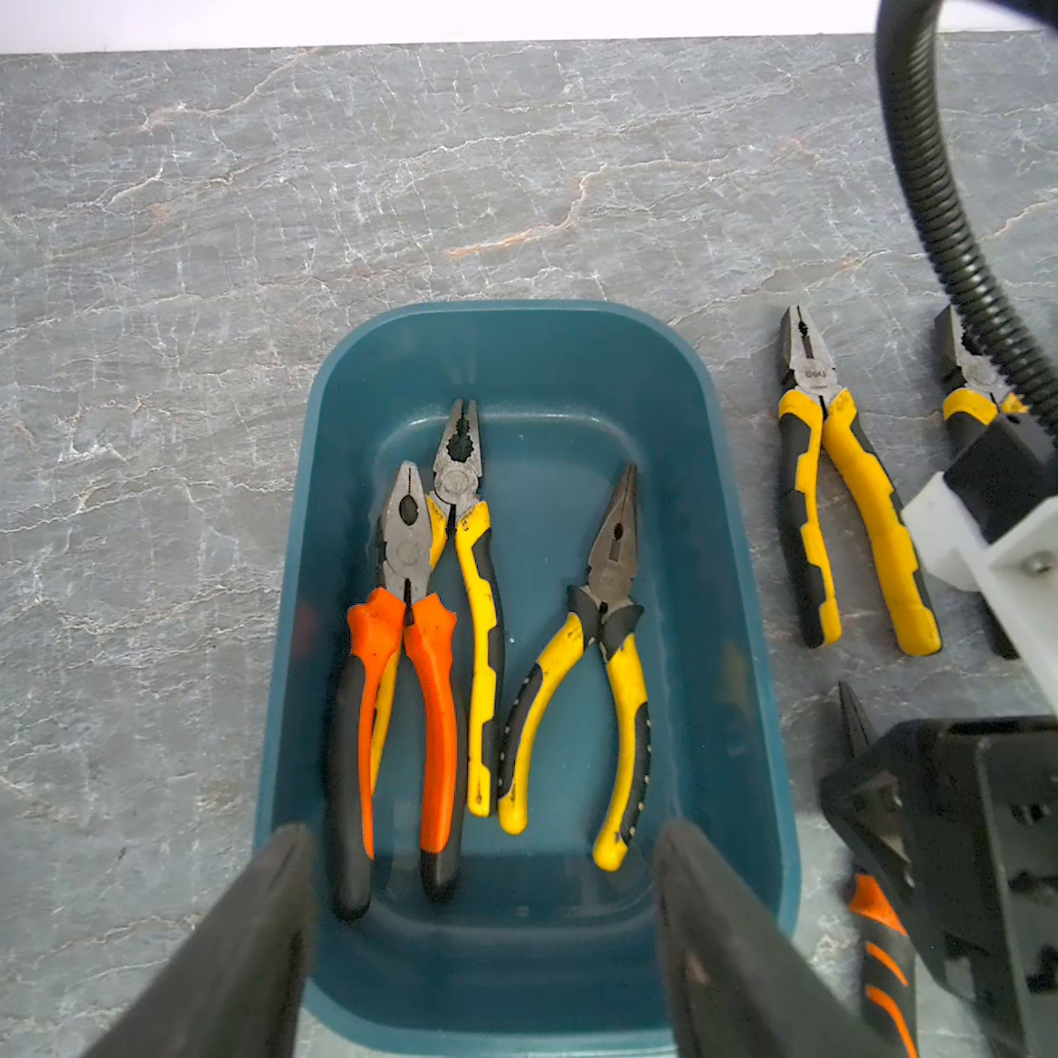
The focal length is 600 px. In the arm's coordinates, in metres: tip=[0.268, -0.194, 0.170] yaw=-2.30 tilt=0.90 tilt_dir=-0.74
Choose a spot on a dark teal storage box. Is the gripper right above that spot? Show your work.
Dark teal storage box: pixel (525, 967)
Going straight down, the gripper lands at: (466, 832)
Error right in the image ~ 0.021 m
Error up in the image ~ -0.040 m
Image right, in the arm's axes = (cos(yaw), sin(yaw)) = (cos(-2.30), sin(-2.30)) = (-0.666, -0.746)
Image up, in the arm's axes = (-sin(yaw), cos(yaw)) = (0.746, -0.666)
Move = error right * image right + error up * image up = 0.021 * (-0.666, -0.746) + (-0.040) * (0.746, -0.666) = (-0.044, 0.011) m
Target = tip + move = (0.268, -0.194) + (-0.044, 0.011) = (0.224, -0.183) m
Distance to move = sqrt((-0.044)**2 + 0.011**2) = 0.045 m
Lined up (within 0.02 m)? 0.045 >= 0.02, so no
